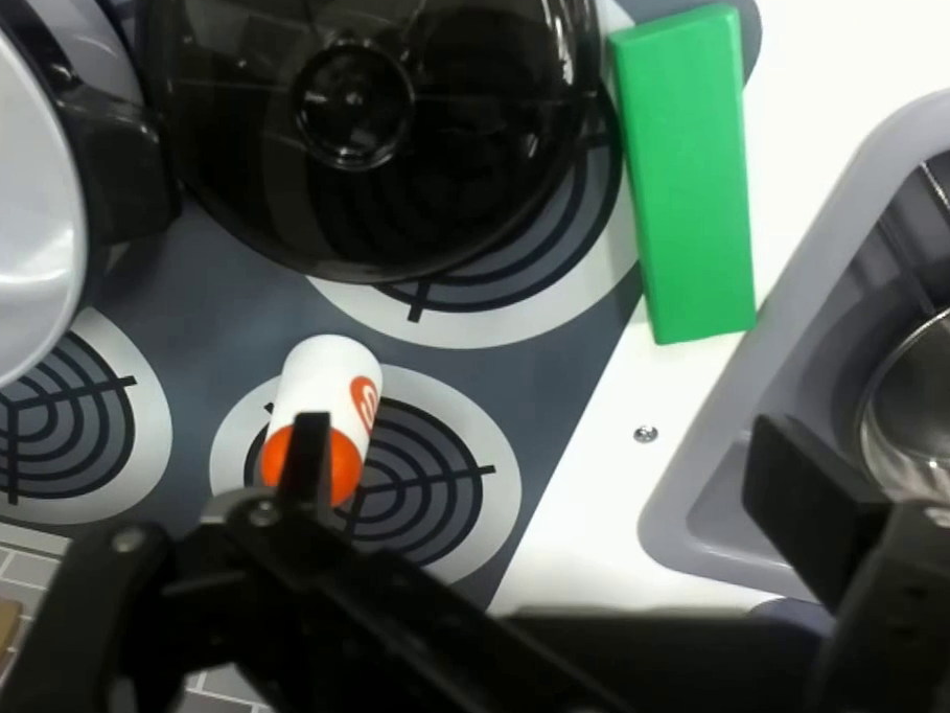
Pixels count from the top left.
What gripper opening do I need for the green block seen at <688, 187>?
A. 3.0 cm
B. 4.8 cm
A
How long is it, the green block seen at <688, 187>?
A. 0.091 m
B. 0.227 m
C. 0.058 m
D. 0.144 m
A
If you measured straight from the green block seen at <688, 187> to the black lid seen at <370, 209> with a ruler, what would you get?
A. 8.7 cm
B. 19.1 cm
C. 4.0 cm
A
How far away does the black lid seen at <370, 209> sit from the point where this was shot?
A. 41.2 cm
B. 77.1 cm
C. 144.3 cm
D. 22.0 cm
D
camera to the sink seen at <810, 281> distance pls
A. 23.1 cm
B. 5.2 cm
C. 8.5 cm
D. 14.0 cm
A
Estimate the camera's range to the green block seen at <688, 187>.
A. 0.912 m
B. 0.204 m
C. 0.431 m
B
